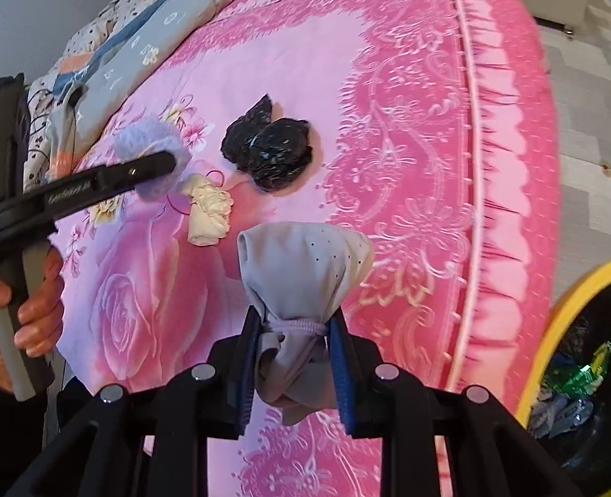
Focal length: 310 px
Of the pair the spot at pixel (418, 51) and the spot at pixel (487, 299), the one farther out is the spot at pixel (418, 51).
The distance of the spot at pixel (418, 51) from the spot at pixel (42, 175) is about 109 centimetres.
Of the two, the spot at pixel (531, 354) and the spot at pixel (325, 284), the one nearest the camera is the spot at pixel (325, 284).
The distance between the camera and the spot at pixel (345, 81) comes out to 28 centimetres.
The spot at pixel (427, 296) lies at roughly 19 centimetres from the camera.
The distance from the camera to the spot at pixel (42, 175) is 71 centimetres.
